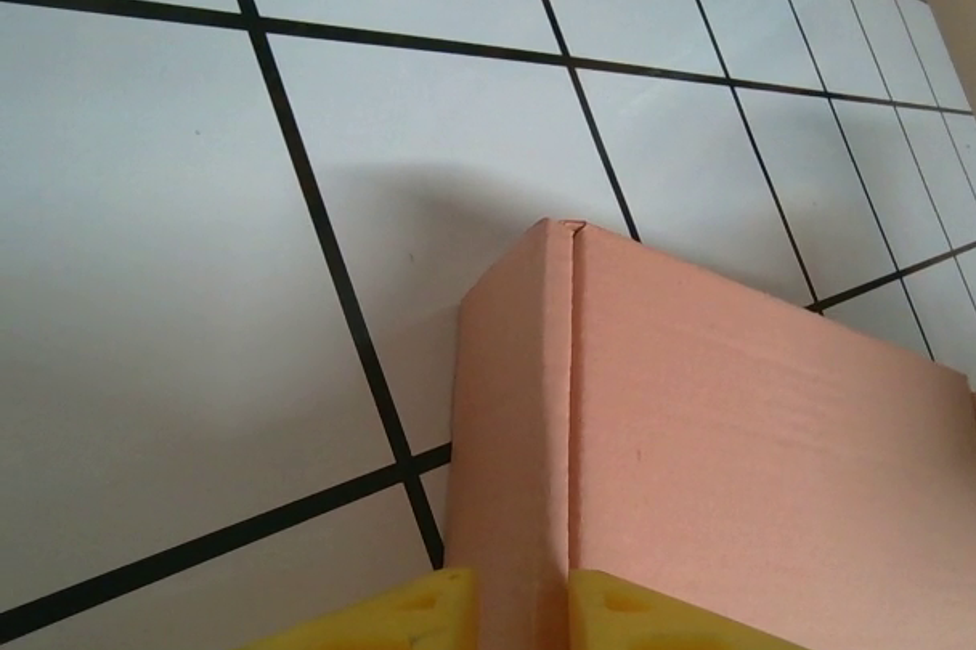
Which direction, left or right, aligns the end effector with the box at (739,416)? right
